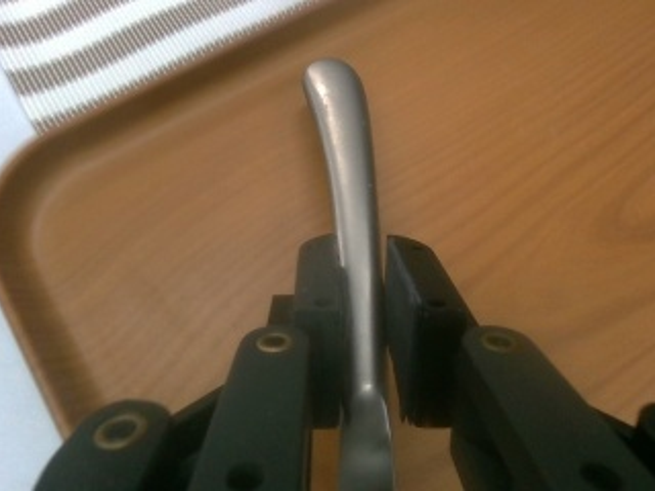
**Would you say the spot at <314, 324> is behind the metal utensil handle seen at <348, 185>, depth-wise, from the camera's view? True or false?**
false

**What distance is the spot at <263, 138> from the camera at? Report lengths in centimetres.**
Roughly 15.2 centimeters.

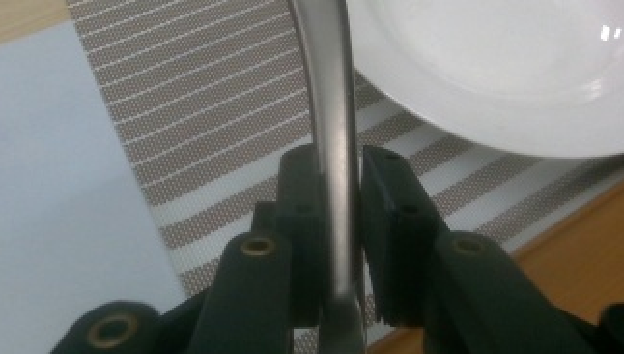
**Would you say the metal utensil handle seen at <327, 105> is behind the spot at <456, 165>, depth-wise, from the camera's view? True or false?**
false

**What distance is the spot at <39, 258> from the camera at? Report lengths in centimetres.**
Roughly 17.9 centimeters.

